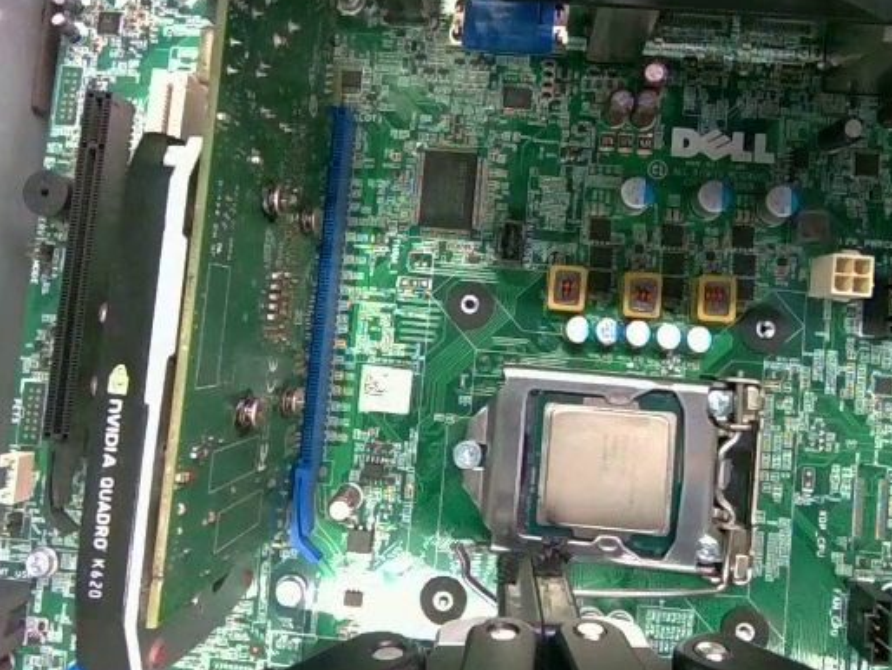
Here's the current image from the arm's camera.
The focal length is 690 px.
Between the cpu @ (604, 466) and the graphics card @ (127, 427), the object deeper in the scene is the cpu.
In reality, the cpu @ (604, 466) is 0.031 metres wide.
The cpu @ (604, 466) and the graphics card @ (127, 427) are 0.106 metres apart.
